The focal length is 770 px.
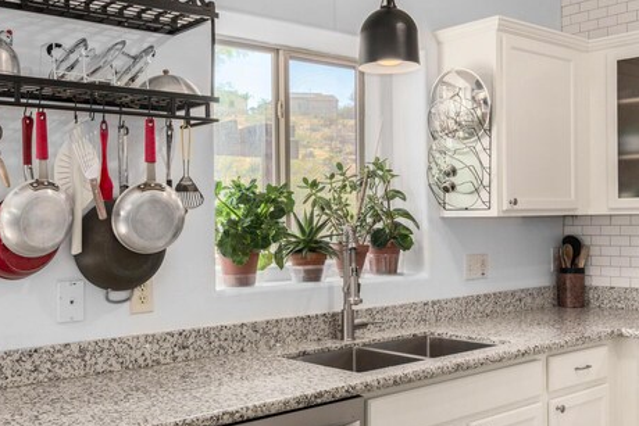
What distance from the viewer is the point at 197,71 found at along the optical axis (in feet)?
8.23

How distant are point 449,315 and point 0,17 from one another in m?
2.09

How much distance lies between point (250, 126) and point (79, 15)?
890 millimetres

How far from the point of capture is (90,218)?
217 cm

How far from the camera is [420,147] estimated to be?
329 cm

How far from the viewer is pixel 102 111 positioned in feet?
7.08

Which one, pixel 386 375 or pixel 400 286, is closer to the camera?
pixel 386 375

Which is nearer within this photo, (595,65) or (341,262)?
(341,262)

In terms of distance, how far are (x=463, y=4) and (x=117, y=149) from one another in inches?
72.7

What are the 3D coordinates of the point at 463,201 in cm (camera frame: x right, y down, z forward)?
(60, -5, 321)

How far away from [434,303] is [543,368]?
0.60 metres

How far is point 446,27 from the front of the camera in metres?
3.35

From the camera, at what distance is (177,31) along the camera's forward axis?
2.38 meters

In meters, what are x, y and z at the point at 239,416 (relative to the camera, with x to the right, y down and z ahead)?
(-0.19, 0.48, 1.79)

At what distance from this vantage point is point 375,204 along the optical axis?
3.10m

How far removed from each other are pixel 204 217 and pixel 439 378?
0.91 meters

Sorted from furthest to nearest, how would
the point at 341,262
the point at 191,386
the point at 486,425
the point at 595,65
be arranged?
the point at 595,65, the point at 341,262, the point at 486,425, the point at 191,386

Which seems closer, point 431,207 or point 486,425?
point 486,425

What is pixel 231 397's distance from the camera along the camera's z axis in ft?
6.24

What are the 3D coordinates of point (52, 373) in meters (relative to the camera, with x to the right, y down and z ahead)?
(-0.74, 0.44, 2.14)

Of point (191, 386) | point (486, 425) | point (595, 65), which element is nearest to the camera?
point (191, 386)

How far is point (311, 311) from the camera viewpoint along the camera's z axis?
9.21 feet

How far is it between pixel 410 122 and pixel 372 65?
899 mm
